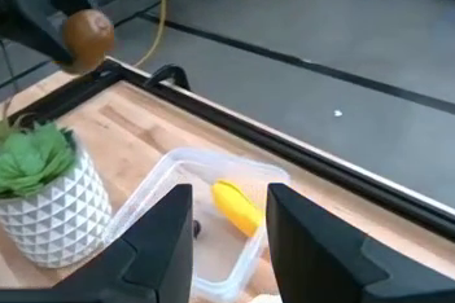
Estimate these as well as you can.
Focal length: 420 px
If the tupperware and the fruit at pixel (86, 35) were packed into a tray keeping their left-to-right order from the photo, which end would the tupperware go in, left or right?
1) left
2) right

2

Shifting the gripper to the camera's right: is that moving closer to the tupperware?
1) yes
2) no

2

